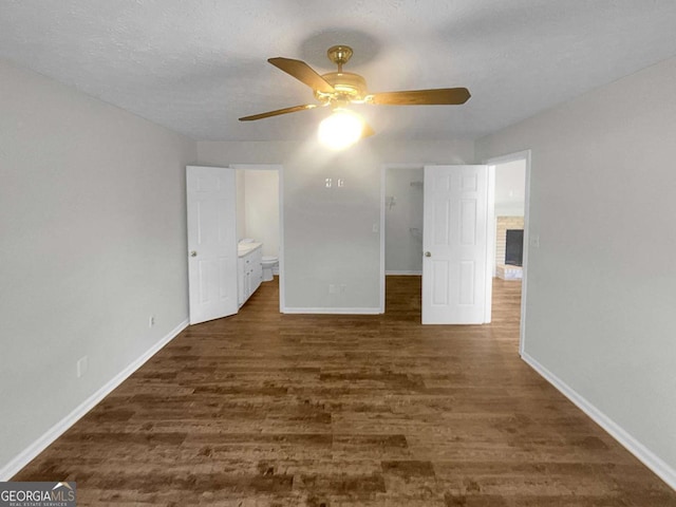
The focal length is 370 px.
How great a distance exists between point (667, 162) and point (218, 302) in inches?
178

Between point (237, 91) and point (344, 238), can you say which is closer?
point (237, 91)

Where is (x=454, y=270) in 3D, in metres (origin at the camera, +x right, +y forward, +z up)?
(1.45, 4.62, -0.22)

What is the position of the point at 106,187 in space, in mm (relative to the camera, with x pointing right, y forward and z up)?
(-1825, 2939, 520)

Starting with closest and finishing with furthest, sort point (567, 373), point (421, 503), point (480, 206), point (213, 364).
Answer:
point (421, 503) → point (567, 373) → point (213, 364) → point (480, 206)

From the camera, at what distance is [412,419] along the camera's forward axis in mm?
2613

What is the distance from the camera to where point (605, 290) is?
2.57 meters

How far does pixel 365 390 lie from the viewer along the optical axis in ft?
9.95

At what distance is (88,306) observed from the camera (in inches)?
107

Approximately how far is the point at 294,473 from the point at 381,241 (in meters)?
3.42

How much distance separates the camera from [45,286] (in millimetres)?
2324

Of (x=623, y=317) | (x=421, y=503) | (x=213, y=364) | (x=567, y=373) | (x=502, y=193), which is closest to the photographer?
(x=421, y=503)

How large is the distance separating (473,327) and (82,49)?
174 inches

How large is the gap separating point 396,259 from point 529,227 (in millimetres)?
4567

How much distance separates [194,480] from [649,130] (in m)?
3.28

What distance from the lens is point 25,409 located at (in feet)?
7.16

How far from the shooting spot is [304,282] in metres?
5.15

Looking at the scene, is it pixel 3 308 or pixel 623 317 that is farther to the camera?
pixel 623 317

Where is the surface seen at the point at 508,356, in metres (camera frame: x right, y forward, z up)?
(1.69, 3.71, -1.02)

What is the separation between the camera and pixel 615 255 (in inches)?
97.3

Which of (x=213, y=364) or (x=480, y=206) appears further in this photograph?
(x=480, y=206)

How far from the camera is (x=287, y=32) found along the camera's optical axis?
5.94 ft

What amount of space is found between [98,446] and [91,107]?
92.5 inches
